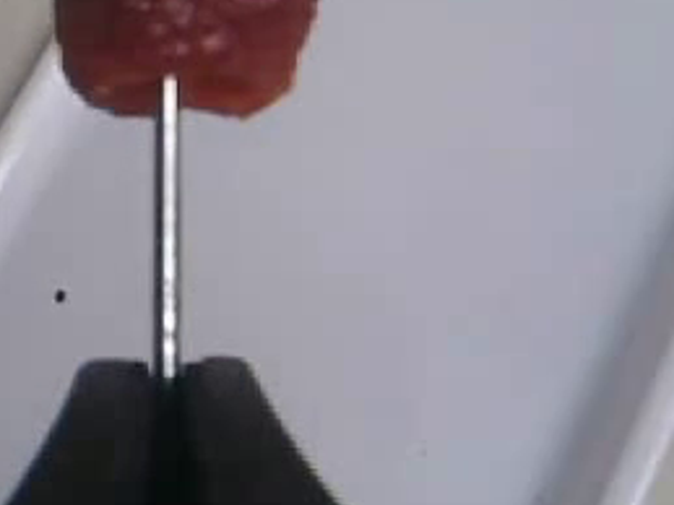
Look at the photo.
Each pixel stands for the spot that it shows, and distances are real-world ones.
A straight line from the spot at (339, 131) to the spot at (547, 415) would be 8.7 cm long.
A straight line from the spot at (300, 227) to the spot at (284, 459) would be 21.9 cm long.
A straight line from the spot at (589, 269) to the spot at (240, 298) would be 8.2 cm long.
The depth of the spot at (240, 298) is 31.6 cm.
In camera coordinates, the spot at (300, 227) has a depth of 31.7 cm.
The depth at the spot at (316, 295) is 30.9 cm.
